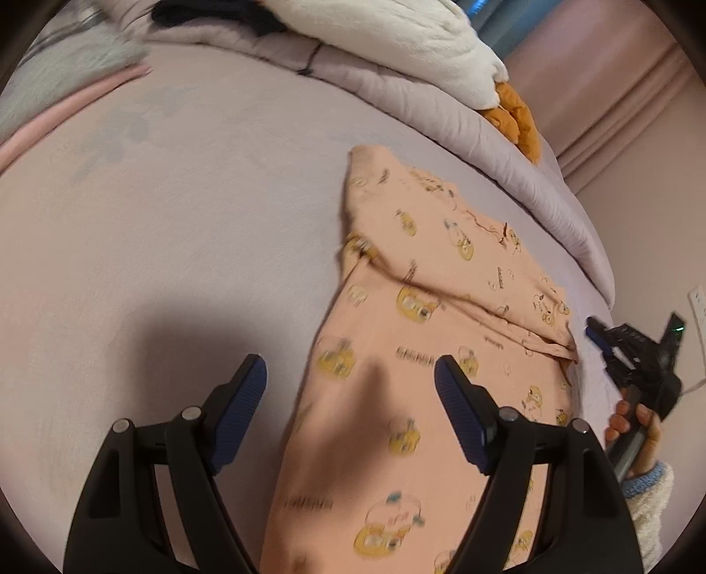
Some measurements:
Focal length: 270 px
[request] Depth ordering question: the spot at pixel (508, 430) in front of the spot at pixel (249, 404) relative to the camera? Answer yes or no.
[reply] yes
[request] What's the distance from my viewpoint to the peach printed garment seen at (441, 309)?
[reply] 21.8 centimeters
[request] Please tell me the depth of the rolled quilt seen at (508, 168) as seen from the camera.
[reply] 41.2 centimeters
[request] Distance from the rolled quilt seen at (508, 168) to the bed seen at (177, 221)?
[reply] 51.5 centimeters
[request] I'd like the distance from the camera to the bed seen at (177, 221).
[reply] 15.0 centimeters
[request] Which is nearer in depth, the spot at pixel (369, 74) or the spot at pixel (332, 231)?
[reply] the spot at pixel (332, 231)
